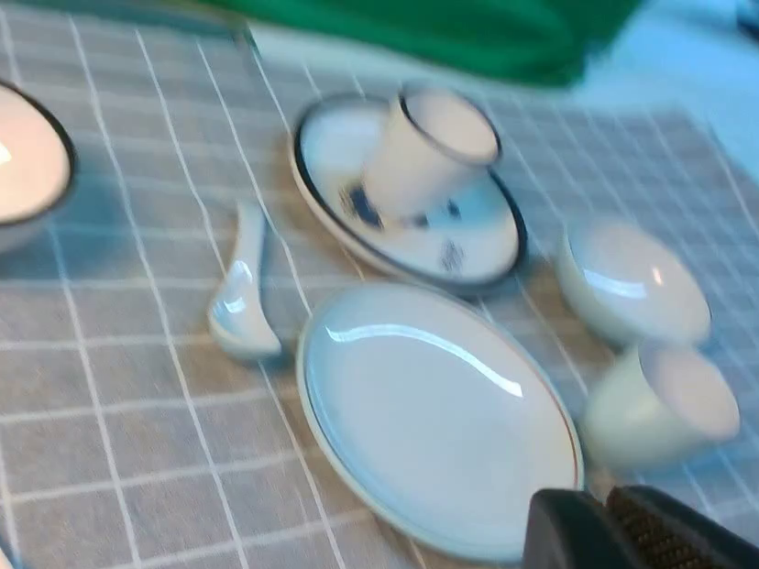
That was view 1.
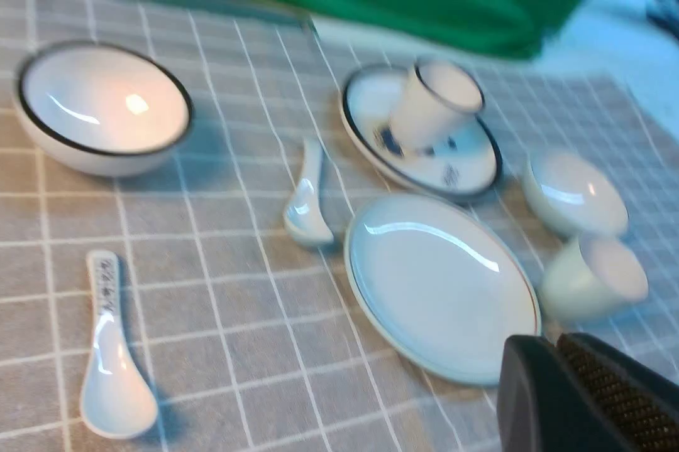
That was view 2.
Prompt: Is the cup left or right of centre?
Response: Right

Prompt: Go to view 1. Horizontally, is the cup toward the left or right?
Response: Right

